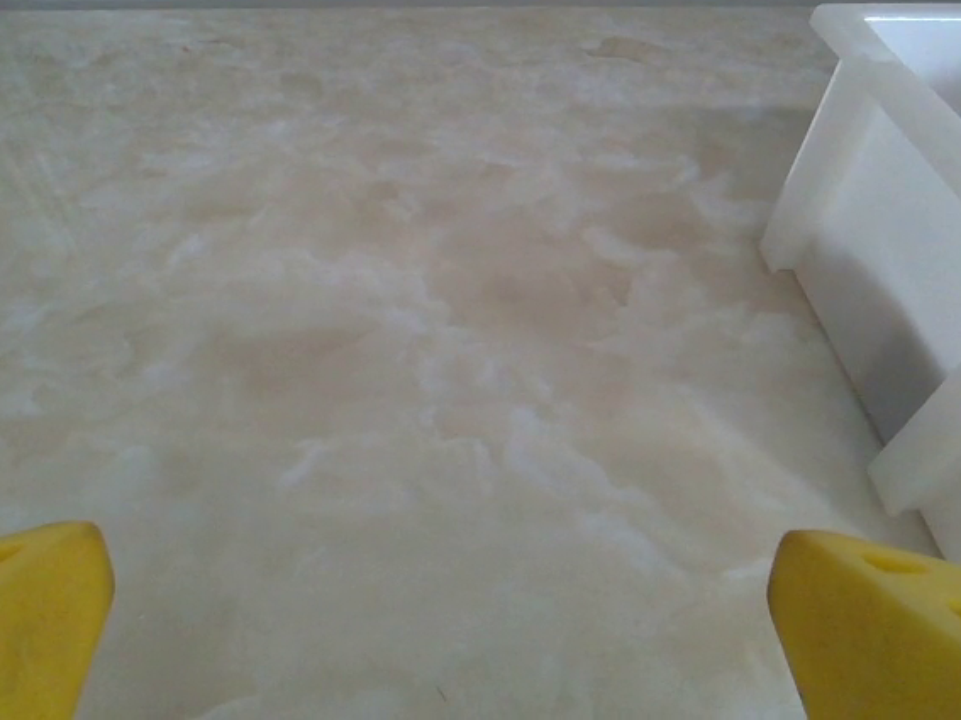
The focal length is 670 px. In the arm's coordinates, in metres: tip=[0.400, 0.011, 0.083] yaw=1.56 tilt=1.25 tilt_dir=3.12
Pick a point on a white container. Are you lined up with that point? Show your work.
White container: pixel (895, 288)
Going straight down, the gripper lands at: (430, 708)
Offset right in the picture ≈ 0.124 m
Offset up in the picture ≈ 0.089 m
Picture right, in the arm's axes = (cos(yaw), sin(yaw)) = (cos(1.56), sin(1.56)) = (0.011, 1.000)
Picture up, in the arm's axes = (-sin(yaw), cos(yaw)) = (-1.000, 0.011)
Move = offset right * picture right + offset up * picture up = 0.124 * (0.011, 1.000) + 0.089 * (-1.000, 0.011) = (-0.088, 0.125) m
New position = tip + move = (0.400, 0.011) + (-0.088, 0.125) = (0.312, 0.136) m
Length of the move = sqrt((-0.088)^2 + 0.125^2) = 0.153 m
Lined up (within 0.02 m)? 0.153 >= 0.02, so no
